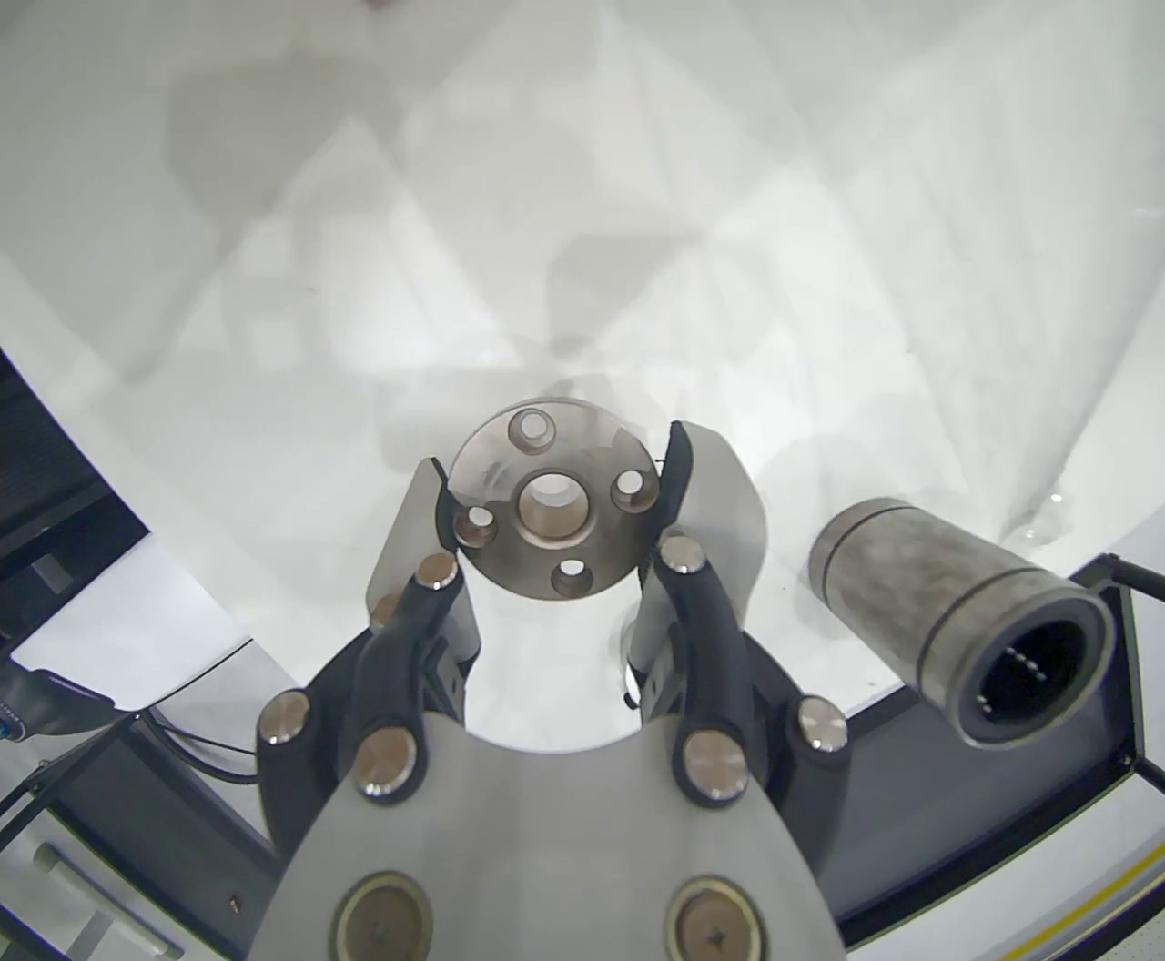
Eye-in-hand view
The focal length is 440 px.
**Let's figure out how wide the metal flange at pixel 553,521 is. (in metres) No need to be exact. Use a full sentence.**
The real width of the metal flange at pixel 553,521 is roughly 0.05 m.

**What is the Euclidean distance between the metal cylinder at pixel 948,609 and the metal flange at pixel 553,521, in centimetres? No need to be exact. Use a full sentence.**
Taking depth into account, the metal cylinder at pixel 948,609 and the metal flange at pixel 553,521 are 11 cm apart.

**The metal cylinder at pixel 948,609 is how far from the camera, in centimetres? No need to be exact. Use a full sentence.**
The metal cylinder at pixel 948,609 sits 11 cm from the camera.

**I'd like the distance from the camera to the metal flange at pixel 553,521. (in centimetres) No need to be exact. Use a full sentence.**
From where the picture was taken, the metal flange at pixel 553,521 is about 11 cm away.

